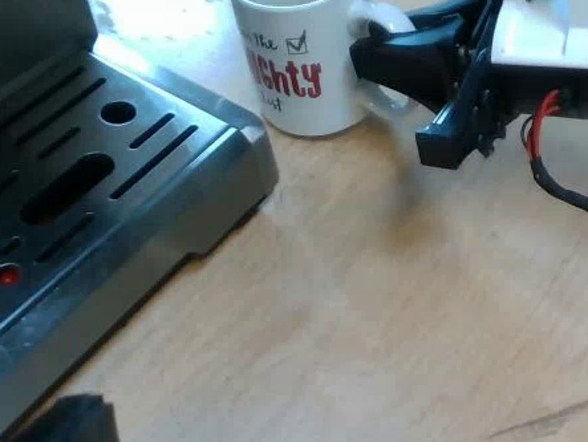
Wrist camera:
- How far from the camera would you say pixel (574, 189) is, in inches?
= 19.5
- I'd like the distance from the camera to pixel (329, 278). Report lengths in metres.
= 0.441
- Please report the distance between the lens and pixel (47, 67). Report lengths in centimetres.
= 46.1
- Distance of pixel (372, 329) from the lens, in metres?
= 0.419
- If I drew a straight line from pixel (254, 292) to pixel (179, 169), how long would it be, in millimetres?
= 76
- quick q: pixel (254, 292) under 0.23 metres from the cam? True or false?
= False
